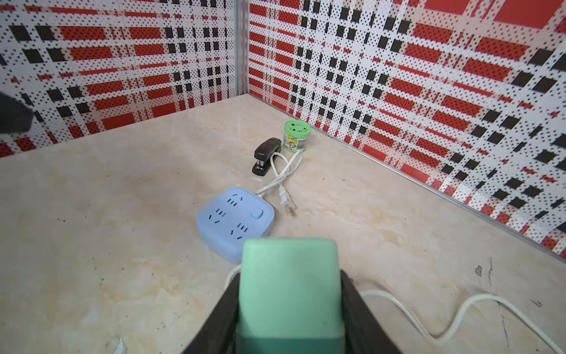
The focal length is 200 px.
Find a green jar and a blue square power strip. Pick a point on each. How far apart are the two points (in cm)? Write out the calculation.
Green jar: pixel (297, 128), depth ~ 48.7 cm
Blue square power strip: pixel (236, 218), depth ~ 29.9 cm
Difference in the image plane ~ 19.5 cm
Depth difference = 48.7 - 29.9 = 18.8 cm
Distance = sqrt(difference in the image plane**2 + depth difference**2) = sqrt(19.5**2 + 18.8**2) = 27.1 cm
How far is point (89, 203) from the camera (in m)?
0.315
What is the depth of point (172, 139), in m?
0.466
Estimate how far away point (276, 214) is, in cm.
35.4
